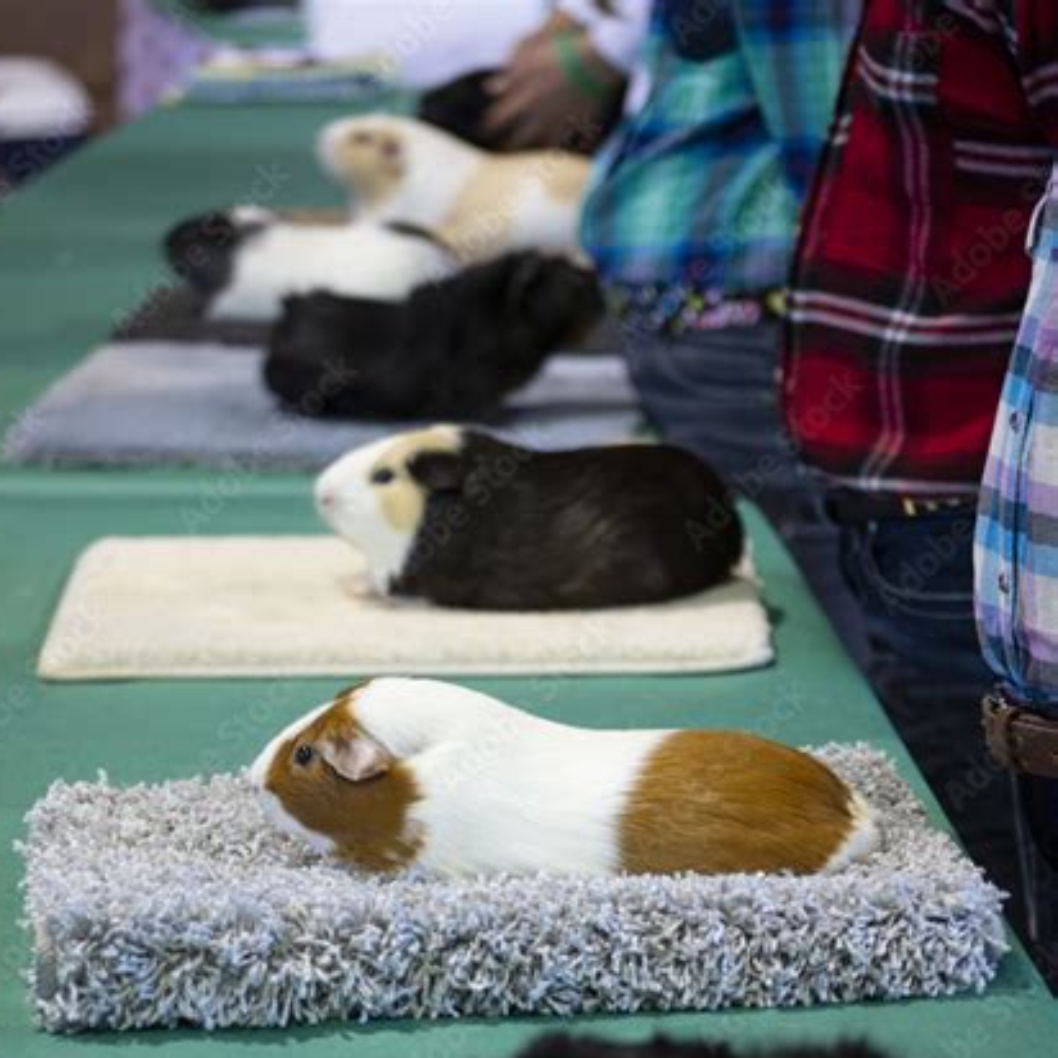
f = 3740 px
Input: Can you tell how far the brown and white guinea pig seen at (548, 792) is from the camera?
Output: About 169 cm.
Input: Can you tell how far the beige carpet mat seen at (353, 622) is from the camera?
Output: About 219 cm.
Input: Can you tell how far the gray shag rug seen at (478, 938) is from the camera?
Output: About 164 cm.
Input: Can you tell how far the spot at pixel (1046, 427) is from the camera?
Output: About 161 cm.
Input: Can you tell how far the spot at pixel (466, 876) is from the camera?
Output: About 168 cm.
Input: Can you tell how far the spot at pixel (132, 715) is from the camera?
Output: About 205 cm.
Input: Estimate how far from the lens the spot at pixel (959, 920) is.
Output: Approximately 166 cm.
